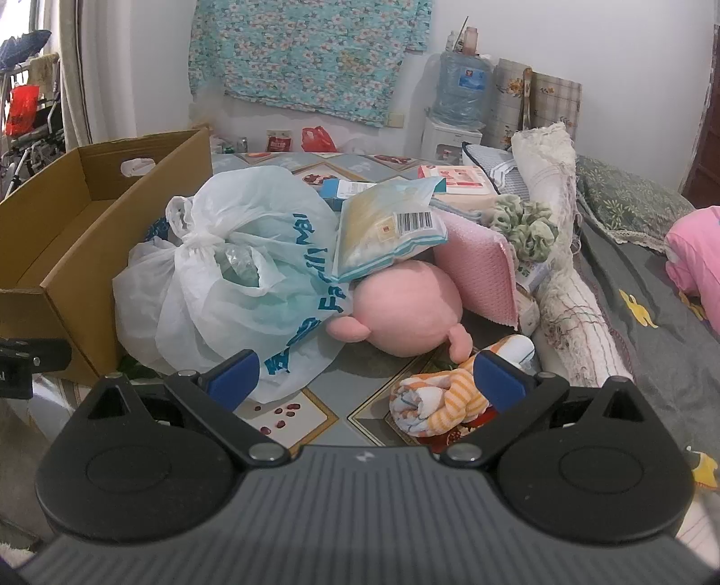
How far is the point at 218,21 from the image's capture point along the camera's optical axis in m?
1.389

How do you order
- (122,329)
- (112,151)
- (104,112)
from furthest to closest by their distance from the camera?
(104,112) > (112,151) > (122,329)

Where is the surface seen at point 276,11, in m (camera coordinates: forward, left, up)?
(1.398, 0.496, 1.445)

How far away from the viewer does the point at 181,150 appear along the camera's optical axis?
1.170 feet

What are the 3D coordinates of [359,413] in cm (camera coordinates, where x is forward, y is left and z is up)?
(24.1, 0.5, -10.5)

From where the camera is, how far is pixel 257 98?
169.1 centimetres

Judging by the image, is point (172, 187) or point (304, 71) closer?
point (172, 187)

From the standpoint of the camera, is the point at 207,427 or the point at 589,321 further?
the point at 589,321

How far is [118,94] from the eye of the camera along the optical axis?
3.697 ft

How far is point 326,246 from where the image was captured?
277 mm

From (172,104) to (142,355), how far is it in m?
1.898

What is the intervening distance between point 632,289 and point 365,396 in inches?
15.28

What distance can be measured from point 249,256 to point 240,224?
36mm

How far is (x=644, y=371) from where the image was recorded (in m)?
0.229

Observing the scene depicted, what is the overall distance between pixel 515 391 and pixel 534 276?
0.248 m

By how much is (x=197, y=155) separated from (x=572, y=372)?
1.676 ft

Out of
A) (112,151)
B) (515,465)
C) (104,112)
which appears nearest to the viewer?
(515,465)

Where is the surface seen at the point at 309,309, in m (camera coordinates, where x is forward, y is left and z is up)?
(0.236, 0.040, -0.025)

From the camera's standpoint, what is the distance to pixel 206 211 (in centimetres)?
24.6

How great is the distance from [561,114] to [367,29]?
1.142m

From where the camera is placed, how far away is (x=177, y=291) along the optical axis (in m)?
0.214

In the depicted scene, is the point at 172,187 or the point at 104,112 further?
the point at 104,112

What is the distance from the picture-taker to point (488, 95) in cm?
153.0
